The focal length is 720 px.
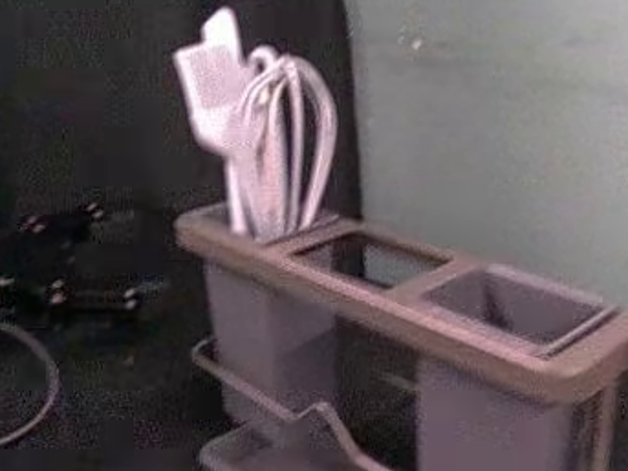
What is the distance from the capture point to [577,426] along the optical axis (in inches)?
10.35

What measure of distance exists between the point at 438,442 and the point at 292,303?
0.110 meters

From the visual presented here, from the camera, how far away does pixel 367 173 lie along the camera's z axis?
3.470 ft

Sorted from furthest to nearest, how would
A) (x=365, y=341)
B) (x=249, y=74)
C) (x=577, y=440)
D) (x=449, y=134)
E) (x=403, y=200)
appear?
(x=403, y=200) > (x=449, y=134) > (x=365, y=341) > (x=249, y=74) > (x=577, y=440)

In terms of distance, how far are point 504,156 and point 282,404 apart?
0.593 meters

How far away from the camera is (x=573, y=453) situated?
26.7 centimetres

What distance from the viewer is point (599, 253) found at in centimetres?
82.8

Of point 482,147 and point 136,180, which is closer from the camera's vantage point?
point 482,147

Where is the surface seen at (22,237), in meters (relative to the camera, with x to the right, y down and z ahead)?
(-0.186, 0.002, 0.476)

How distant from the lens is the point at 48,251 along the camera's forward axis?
46.9 cm

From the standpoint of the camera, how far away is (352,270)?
109.0cm

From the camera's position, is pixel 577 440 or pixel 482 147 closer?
pixel 577 440

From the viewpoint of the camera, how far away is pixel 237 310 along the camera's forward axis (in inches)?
14.98

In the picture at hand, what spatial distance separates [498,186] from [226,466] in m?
0.594

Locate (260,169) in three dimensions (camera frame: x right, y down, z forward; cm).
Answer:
(-2.6, -3.3, 36.9)

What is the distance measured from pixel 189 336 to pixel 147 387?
0.081 metres

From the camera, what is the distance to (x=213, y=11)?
0.938 metres

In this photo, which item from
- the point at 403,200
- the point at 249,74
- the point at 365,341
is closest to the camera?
the point at 249,74

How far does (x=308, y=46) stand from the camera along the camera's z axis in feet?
3.210

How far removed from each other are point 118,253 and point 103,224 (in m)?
0.310

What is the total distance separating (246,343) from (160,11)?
639 mm

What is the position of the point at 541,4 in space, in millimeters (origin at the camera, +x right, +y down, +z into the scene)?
(252, -255, 793)

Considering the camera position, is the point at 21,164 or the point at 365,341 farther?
the point at 21,164
